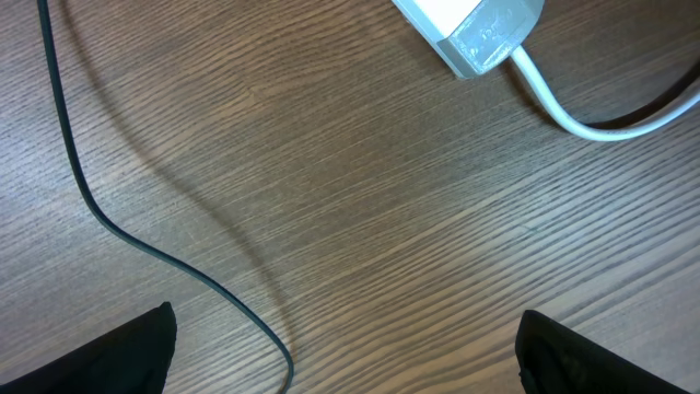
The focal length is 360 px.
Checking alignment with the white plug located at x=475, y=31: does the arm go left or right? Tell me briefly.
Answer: It's right for the white plug located at x=475, y=31.
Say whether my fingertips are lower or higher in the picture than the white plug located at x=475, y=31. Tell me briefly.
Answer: In the picture, the fingertips appear lower than the white plug located at x=475, y=31.
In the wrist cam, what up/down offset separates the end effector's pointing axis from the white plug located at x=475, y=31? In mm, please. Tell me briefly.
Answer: Approximately 73 mm up.
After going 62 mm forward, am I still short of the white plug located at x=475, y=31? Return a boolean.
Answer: True
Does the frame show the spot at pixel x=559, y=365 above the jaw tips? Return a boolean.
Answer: False.
